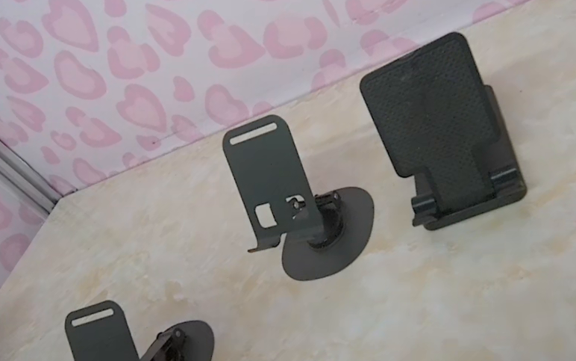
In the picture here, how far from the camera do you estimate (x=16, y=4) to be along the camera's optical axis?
63.2 cm

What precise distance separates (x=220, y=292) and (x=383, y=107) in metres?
0.209

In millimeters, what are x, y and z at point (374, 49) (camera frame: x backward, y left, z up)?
(-547, -97, 134)

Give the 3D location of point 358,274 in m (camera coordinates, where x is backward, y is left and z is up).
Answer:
(-0.348, -0.050, -0.062)

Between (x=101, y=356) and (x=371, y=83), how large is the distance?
252mm

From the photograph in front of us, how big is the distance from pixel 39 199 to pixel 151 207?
35.1 centimetres

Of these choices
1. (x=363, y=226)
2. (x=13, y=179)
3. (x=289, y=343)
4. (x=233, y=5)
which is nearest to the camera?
(x=289, y=343)

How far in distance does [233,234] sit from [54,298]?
26.9 centimetres

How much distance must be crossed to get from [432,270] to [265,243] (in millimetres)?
119

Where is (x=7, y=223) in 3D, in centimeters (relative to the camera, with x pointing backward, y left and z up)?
(-82.9, 44.9, -6.4)

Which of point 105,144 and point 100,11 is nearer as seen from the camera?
point 100,11

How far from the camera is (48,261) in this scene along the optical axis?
2.240 ft

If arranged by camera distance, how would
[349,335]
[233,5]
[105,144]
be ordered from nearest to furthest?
[349,335] < [233,5] < [105,144]

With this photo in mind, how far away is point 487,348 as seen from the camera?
0.855 feet

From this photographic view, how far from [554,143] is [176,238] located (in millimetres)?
362

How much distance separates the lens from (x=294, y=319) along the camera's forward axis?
0.356m

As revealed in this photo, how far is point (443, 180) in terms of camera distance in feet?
1.034

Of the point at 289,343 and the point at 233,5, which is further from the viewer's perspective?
the point at 233,5

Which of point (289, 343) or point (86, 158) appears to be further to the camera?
point (86, 158)

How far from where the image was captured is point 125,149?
2.487ft

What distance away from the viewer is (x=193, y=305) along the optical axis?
0.434 metres

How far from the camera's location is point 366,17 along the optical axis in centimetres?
52.6

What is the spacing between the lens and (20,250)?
2.752 ft
